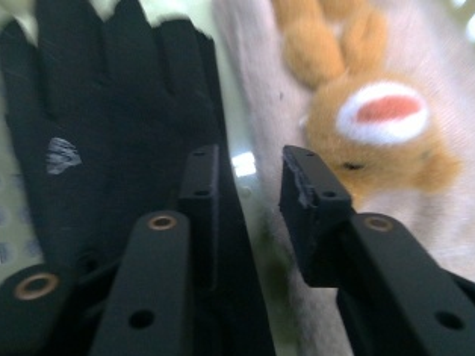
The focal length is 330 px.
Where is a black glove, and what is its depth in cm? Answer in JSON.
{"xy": [112, 108], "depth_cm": 13.1}
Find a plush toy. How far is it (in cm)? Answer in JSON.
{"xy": [360, 67], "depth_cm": 12.7}
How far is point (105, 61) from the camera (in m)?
0.139
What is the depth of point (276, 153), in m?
0.137
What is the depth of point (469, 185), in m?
0.110
